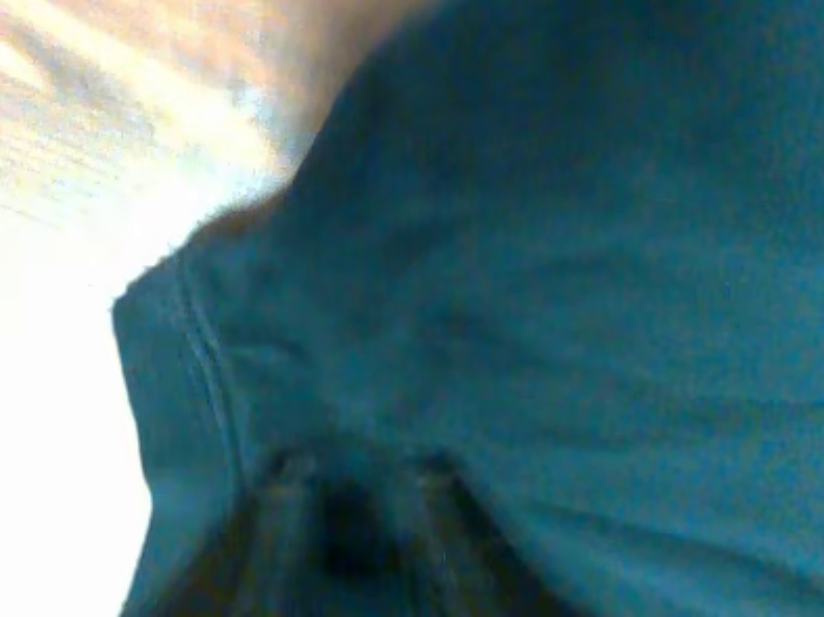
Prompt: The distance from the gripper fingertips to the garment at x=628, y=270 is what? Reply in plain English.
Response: Measured at the fingertips, my distance to the garment at x=628, y=270 is 0.090 m.

